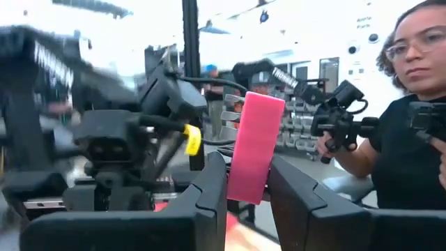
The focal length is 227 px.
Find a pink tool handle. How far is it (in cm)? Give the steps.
Position in the image: (252, 146)
Endpoints: (241, 200), (266, 96)
Apparent span = sqrt((266 - 241)^2 + (200 - 96)^2) = 107 px
True span: about 4.8 cm
Depth = focal length * true span / apparent span = 227 * 4.8 / 107 = 10.2 cm
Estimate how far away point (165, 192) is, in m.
0.233
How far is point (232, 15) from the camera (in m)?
4.263
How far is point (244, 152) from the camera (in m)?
0.098
